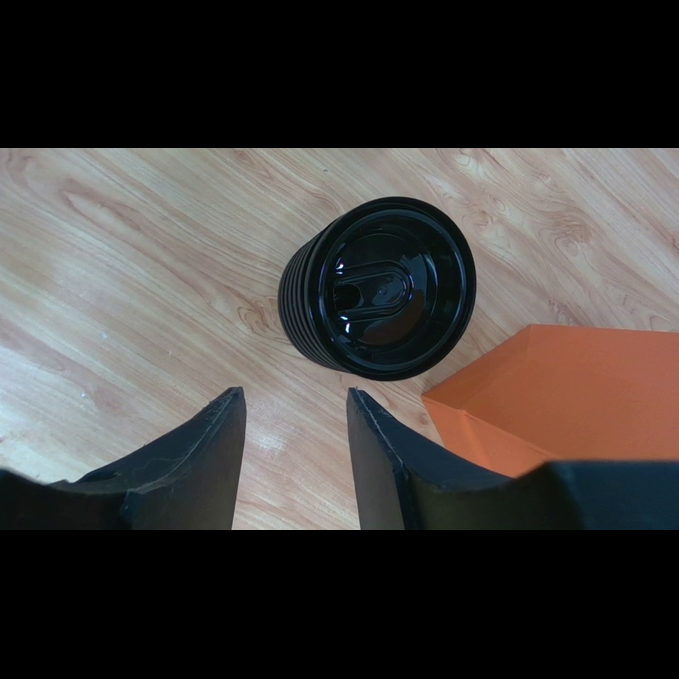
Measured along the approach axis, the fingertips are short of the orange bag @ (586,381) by 5 cm.
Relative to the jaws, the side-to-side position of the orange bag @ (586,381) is 16 cm to the right.
